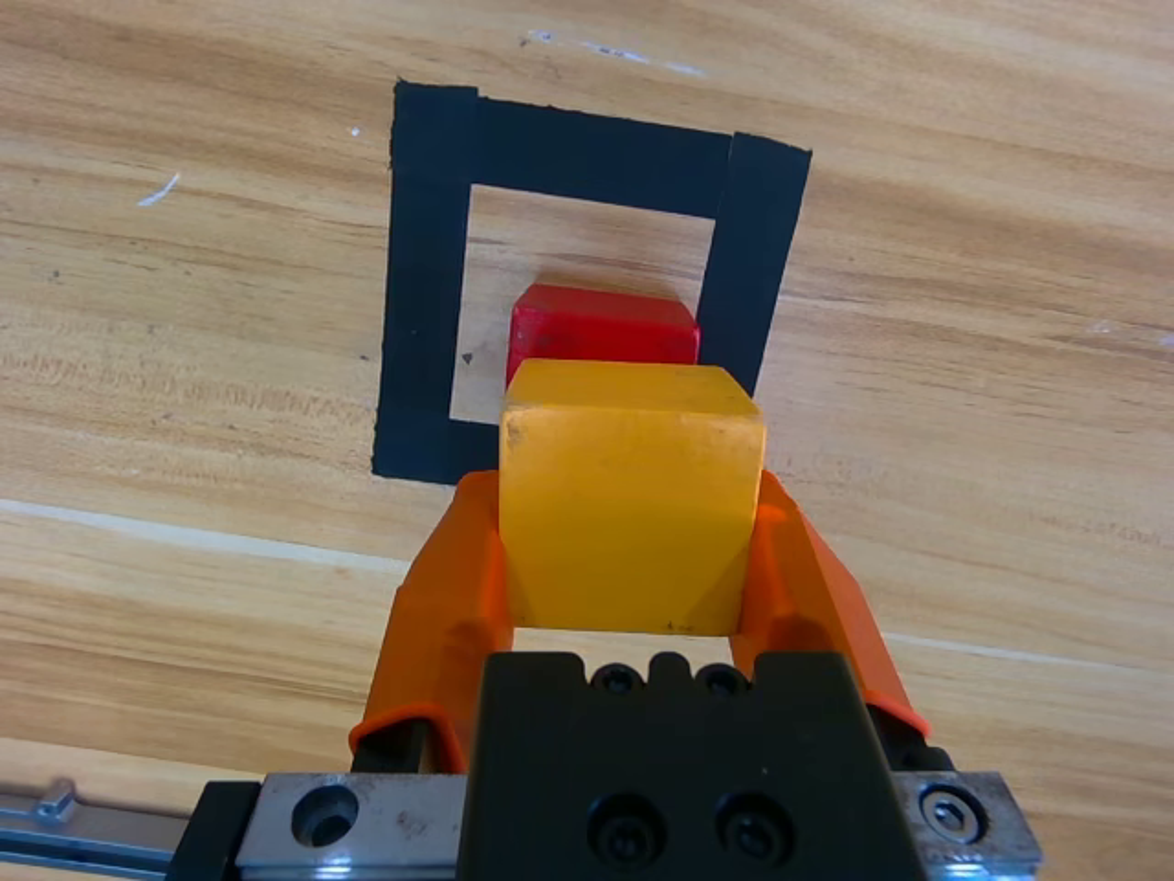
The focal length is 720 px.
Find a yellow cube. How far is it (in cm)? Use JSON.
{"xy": [630, 459], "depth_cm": 11.7}
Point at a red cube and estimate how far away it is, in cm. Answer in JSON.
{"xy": [560, 322], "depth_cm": 15.3}
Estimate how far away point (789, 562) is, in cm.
11.3
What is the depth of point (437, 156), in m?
0.178
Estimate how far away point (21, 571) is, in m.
0.222
